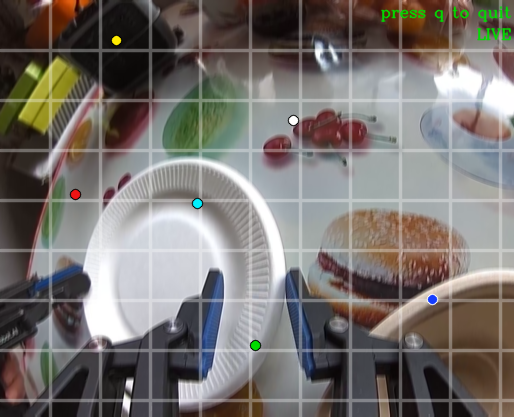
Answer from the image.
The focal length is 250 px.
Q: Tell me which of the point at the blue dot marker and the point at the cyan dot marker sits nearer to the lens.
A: the point at the blue dot marker
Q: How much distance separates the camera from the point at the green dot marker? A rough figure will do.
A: approx. 11 cm
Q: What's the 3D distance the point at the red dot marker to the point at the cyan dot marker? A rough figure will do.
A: approx. 21 cm
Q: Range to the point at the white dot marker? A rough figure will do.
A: approx. 17 cm
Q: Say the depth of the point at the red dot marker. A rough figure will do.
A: approx. 26 cm
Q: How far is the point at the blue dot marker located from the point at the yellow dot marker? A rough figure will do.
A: approx. 34 cm
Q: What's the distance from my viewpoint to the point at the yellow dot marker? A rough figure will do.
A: approx. 20 cm
